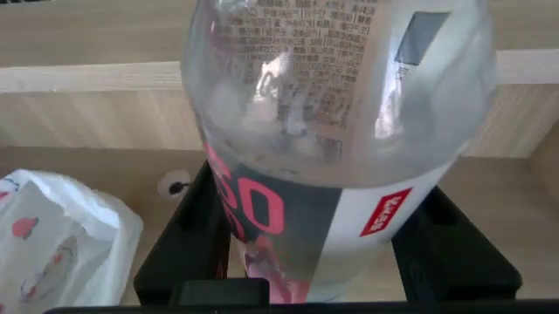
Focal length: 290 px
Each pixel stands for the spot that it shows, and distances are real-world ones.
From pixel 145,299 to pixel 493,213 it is 48.5 cm.
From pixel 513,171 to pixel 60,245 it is 67.9 cm.
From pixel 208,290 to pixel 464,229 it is 7.0 cm.
